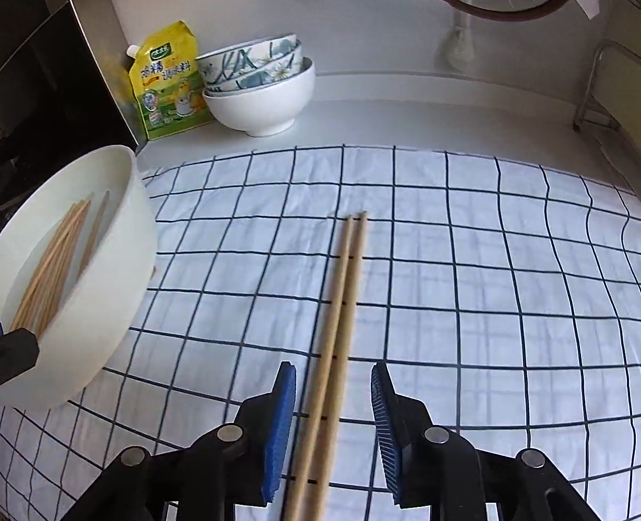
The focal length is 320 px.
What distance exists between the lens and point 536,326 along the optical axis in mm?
179

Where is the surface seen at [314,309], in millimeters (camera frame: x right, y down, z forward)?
(-4, 33, 212)

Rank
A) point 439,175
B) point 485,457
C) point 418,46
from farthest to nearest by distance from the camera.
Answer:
point 418,46 > point 439,175 > point 485,457

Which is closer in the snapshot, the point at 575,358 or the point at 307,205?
the point at 575,358

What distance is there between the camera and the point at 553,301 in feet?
0.614

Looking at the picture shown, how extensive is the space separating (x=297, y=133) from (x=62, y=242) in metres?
0.305

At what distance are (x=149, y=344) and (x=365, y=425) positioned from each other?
6.62 inches

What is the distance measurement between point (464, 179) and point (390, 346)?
6.34 inches

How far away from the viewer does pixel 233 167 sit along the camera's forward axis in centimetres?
31.2

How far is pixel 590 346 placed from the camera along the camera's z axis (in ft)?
0.525

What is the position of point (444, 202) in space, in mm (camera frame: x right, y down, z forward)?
(105, -52, 256)

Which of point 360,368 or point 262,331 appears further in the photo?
point 262,331

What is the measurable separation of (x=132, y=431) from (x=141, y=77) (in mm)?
476

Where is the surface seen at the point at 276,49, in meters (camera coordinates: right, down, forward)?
(-0.046, -0.216, 0.272)

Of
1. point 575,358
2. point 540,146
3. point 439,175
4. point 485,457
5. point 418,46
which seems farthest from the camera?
point 418,46

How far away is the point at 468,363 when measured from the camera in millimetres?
174

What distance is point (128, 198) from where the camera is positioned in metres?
0.201

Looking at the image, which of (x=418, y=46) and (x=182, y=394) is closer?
(x=182, y=394)

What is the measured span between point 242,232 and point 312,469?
0.192 meters

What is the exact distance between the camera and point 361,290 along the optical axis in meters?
0.217

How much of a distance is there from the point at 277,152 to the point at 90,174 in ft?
0.761

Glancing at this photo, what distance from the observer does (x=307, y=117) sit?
1.274 feet

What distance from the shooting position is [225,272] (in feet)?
0.799
